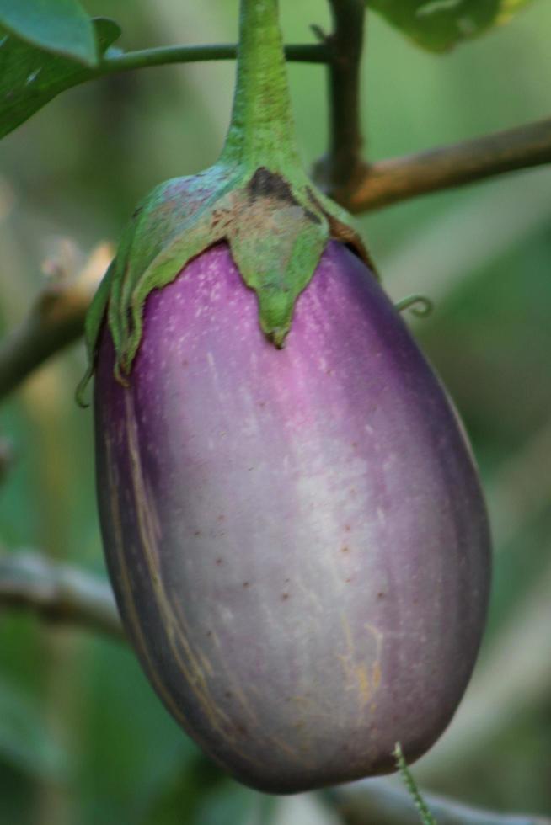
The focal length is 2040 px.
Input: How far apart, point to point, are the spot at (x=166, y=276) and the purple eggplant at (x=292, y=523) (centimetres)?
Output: 6.4 cm
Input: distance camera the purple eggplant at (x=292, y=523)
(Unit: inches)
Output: 17.1 in
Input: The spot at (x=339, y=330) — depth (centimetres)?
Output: 45.3 cm
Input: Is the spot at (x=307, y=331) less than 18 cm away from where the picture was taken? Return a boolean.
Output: false
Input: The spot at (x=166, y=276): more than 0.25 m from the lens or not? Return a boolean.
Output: true
